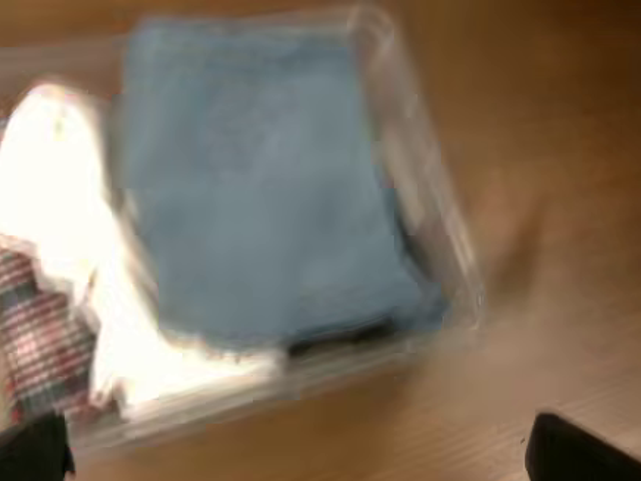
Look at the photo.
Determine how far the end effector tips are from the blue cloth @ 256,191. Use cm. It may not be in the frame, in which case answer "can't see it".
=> 25.7cm
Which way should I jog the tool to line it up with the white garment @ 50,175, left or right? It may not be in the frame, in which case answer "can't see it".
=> left
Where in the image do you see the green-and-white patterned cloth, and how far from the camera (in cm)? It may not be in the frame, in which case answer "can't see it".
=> can't see it
